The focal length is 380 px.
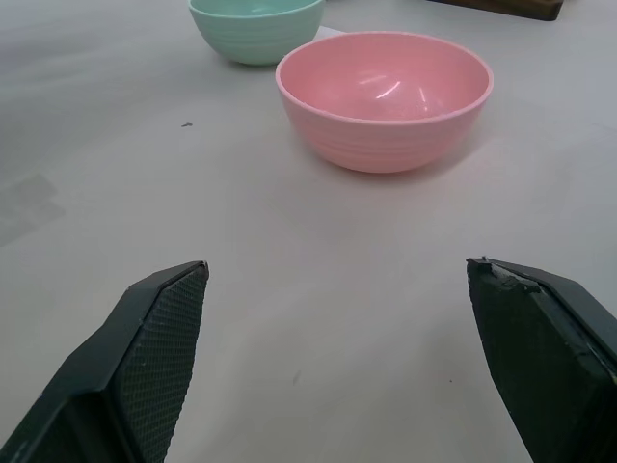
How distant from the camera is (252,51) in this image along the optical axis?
0.338 m

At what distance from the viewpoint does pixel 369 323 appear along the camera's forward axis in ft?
0.545

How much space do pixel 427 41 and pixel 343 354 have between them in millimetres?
227

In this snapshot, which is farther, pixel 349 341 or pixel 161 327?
pixel 349 341

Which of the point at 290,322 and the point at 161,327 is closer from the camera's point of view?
the point at 161,327

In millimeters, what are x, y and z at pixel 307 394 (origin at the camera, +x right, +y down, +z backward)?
(1, 62, -143)

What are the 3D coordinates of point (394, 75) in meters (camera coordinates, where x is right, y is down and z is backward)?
(0.070, -0.118, -0.288)

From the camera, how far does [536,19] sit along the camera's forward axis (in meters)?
0.445

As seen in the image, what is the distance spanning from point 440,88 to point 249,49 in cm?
17.0

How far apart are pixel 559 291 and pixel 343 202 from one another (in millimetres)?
162

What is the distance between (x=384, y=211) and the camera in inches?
8.77

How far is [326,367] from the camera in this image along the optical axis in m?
0.152

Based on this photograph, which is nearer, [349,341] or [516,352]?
[516,352]

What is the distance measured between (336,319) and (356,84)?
0.193 metres

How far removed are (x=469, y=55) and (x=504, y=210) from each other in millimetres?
107

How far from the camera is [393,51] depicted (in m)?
0.281

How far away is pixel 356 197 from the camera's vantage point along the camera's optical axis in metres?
0.232

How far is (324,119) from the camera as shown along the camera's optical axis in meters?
0.203

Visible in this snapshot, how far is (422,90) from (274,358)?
0.227 meters

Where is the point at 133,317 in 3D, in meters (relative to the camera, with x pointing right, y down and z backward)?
(-0.031, 0.016, -0.068)

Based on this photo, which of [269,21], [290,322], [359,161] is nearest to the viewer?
[290,322]

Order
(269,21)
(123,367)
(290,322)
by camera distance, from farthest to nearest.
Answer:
(269,21), (290,322), (123,367)

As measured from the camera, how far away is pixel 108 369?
0.058 meters
